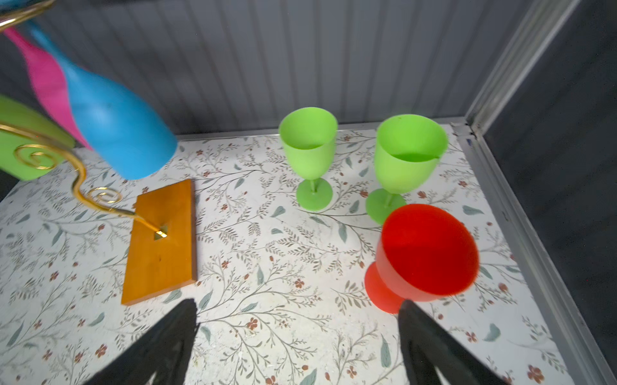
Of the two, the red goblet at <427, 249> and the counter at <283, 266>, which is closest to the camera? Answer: the red goblet
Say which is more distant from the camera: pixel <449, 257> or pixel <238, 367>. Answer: pixel <238, 367>
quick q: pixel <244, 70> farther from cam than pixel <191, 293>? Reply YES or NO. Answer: YES
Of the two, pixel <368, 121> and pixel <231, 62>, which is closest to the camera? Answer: pixel <231, 62>
